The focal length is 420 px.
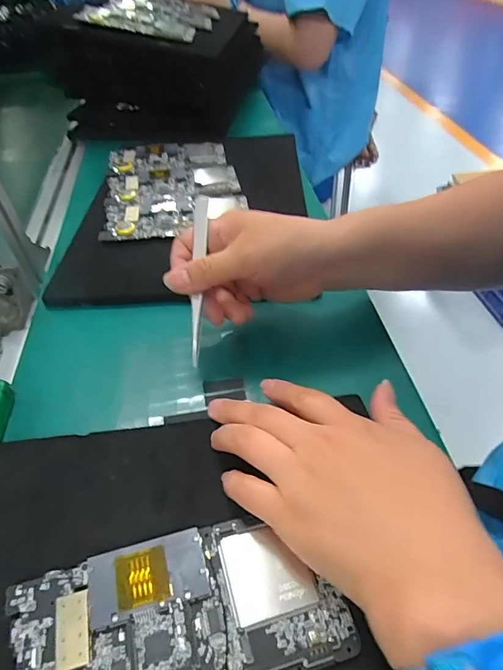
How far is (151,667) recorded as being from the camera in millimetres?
184

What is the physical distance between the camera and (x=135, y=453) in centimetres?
26.2

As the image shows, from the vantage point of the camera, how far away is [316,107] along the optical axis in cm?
97.2

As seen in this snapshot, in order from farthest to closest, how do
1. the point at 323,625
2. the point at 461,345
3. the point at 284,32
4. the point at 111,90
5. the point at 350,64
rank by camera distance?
1. the point at 461,345
2. the point at 350,64
3. the point at 284,32
4. the point at 111,90
5. the point at 323,625

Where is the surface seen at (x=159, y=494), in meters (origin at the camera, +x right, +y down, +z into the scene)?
(-0.053, 0.093, 0.242)

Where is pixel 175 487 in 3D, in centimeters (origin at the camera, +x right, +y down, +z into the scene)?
(-4.5, 9.0, 24.5)

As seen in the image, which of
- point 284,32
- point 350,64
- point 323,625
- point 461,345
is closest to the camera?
point 323,625

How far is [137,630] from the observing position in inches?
7.59

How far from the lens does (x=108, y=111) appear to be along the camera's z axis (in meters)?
0.608

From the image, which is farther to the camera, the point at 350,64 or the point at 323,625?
the point at 350,64

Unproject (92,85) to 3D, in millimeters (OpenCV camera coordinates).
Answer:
(-218, -341, 578)

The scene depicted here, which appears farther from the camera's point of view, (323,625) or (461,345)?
(461,345)

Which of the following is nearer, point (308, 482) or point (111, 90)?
point (308, 482)

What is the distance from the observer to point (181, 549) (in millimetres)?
216

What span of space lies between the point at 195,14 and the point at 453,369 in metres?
1.011

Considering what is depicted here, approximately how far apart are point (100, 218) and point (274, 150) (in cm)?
28.2

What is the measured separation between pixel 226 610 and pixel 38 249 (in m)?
0.353

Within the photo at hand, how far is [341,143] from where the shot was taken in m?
1.070

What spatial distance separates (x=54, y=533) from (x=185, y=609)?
0.265 ft

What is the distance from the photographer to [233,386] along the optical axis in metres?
0.319

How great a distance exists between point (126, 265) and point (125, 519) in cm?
24.8

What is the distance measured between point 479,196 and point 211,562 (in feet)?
1.041

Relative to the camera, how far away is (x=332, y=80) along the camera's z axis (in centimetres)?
92.7
